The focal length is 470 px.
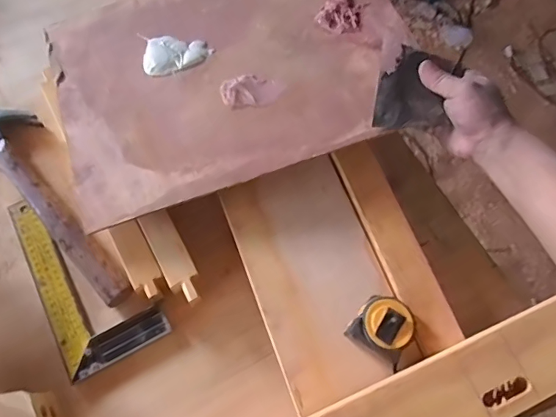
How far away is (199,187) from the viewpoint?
532 millimetres

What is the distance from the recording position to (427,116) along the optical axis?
550mm

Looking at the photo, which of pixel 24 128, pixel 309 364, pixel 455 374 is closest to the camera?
pixel 455 374

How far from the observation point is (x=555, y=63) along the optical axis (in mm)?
1749

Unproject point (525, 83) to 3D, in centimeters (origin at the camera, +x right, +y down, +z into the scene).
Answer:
(89.5, -45.3, 172.8)

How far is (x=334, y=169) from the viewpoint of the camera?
59.4 centimetres

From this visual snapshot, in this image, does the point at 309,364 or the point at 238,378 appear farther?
the point at 238,378

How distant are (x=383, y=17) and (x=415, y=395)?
0.455m

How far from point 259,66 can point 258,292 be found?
285 millimetres

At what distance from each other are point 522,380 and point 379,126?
29.5 cm

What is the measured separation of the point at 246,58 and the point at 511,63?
4.913ft

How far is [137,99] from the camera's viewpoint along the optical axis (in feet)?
1.939

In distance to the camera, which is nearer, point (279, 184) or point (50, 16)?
point (279, 184)

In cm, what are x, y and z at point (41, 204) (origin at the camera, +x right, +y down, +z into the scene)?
(-30.2, -0.5, 58.2)

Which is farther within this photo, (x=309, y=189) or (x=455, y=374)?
(x=309, y=189)

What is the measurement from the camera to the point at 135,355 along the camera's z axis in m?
0.547

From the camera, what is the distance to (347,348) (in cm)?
51.1

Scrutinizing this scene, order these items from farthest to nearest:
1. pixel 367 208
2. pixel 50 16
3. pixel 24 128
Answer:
pixel 50 16 > pixel 24 128 > pixel 367 208

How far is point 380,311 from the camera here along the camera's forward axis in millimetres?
502

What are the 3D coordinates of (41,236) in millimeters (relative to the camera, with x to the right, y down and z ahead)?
(-305, 37, 588)

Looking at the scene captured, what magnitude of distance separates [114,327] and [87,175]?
0.613 feet

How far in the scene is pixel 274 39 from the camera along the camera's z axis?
0.601 meters

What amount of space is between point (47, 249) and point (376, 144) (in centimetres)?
45.5
